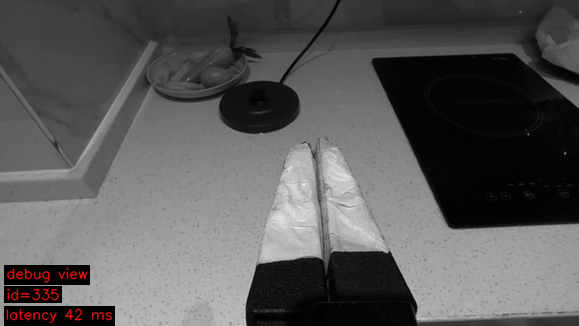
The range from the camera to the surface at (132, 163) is 45.9 centimeters.
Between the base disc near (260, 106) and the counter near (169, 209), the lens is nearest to the counter.
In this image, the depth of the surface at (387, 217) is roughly 38.3 centimeters.
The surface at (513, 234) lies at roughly 36.5 centimeters from the camera.
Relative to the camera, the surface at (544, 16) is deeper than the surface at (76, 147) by 28.3 centimeters.
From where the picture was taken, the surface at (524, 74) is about 61.0 centimeters away.
